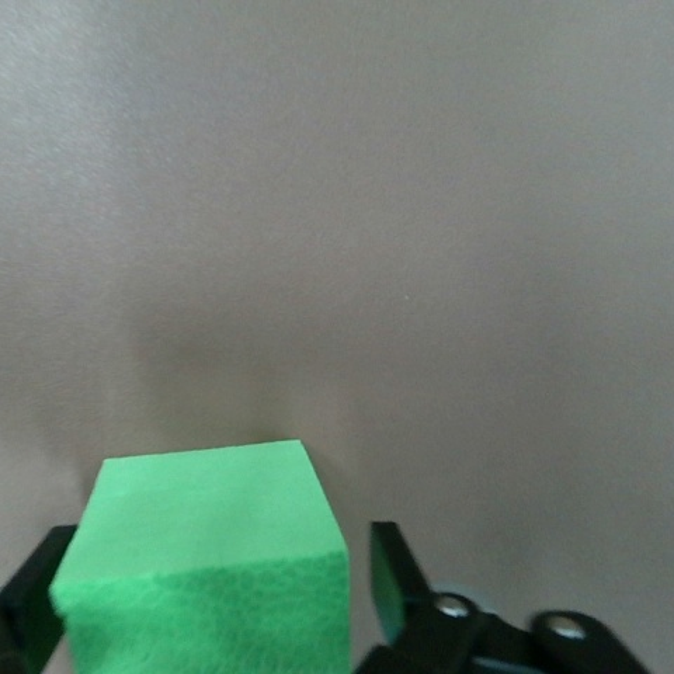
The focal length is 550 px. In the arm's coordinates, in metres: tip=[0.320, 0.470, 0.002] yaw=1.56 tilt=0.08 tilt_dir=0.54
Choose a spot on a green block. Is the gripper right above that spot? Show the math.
Green block: at (207, 560)
Going straight down, the gripper lands at: (226, 527)
Error right in the image ≈ -0.002 m
Error up in the image ≈ 0.028 m (measured in the arm's xy plane; from this camera angle, the point appears below the landing spot)
Image right, in the arm's axes = (cos(yaw), sin(yaw)) = (cos(1.56), sin(1.56)) = (0.011, 1.000)
Image up, in the arm's axes = (-sin(yaw), cos(yaw)) = (-1.000, 0.011)
Move = error right * image right + error up * image up = -0.002 * (0.011, 1.000) + 0.028 * (-1.000, 0.011) = (-0.028, -0.002) m
Target = tip + move = (0.320, 0.470) + (-0.028, -0.002) = (0.292, 0.468) m
Length of the move = sqrt((-0.028)^2 + (-0.002)^2) = 0.028 m
Lined up (within 0.02 m)? 0.028 >= 0.02, so no
